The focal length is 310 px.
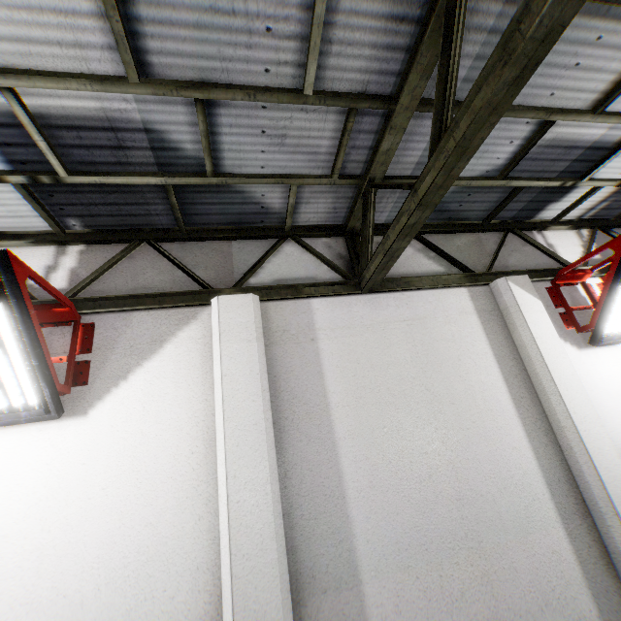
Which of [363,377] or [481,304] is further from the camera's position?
[481,304]

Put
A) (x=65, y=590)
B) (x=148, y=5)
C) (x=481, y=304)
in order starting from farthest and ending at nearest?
(x=481, y=304) → (x=65, y=590) → (x=148, y=5)

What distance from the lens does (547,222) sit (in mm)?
5477

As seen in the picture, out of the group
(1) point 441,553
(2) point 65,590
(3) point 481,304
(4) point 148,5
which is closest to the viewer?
(4) point 148,5

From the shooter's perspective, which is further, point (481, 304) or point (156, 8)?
point (481, 304)

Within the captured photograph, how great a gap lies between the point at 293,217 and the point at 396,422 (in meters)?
2.98

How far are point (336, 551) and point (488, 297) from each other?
3.80 metres

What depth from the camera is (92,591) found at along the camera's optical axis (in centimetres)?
260

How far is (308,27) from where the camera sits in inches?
94.8

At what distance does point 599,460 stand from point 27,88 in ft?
21.8

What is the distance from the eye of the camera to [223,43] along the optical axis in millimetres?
2412

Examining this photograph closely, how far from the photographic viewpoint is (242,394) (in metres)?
3.22

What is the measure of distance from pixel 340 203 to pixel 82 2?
117 inches

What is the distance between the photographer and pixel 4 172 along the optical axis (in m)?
3.05

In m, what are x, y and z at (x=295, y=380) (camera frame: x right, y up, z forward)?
(-0.17, -0.82, 3.61)

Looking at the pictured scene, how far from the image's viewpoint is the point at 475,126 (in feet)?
6.85

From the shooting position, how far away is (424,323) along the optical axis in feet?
13.8

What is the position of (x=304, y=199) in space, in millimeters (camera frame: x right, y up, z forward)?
(-83, 1458, 4074)

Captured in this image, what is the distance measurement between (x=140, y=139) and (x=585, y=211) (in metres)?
6.88

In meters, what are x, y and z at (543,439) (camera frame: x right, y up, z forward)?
(2.85, -1.57, 3.80)

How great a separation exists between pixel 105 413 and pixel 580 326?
6337 millimetres

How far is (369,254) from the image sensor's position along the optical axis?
4.12 m
